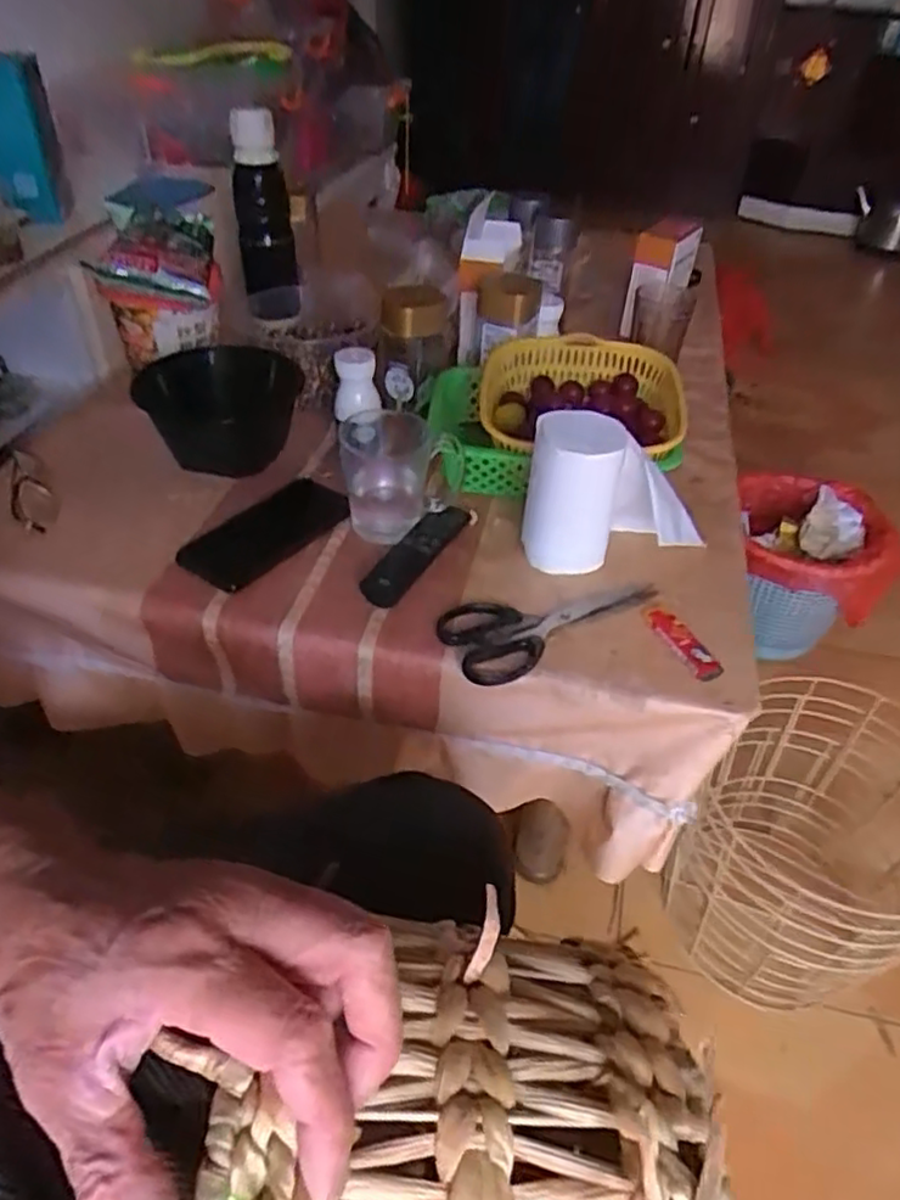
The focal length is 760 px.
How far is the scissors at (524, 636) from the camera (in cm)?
63.9
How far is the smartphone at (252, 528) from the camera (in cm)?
70.2
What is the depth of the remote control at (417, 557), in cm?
68.1
